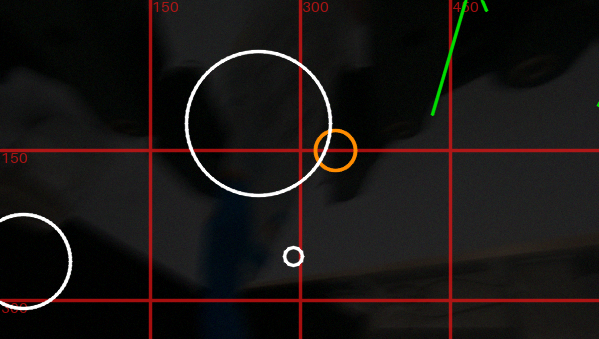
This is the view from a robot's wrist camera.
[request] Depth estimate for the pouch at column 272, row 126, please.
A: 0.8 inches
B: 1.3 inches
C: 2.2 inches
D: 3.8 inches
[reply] D: 3.8 inches
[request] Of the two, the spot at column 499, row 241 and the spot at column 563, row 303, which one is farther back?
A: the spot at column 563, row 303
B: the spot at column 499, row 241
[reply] A: the spot at column 563, row 303
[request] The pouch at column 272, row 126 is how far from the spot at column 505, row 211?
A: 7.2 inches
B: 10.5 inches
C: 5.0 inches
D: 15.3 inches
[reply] B: 10.5 inches
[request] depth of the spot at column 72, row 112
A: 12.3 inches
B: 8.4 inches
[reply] A: 12.3 inches
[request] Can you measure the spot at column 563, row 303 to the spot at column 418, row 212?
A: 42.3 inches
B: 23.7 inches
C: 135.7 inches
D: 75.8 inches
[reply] D: 75.8 inches
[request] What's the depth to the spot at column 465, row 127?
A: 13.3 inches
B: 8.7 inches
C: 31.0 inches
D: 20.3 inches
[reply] B: 8.7 inches
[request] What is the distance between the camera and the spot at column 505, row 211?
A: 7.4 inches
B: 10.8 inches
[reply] B: 10.8 inches
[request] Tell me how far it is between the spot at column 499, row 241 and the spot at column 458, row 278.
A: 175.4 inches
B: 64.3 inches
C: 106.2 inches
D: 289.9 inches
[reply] B: 64.3 inches
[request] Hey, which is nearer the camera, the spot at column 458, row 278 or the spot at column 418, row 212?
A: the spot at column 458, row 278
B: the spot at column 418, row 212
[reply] B: the spot at column 418, row 212
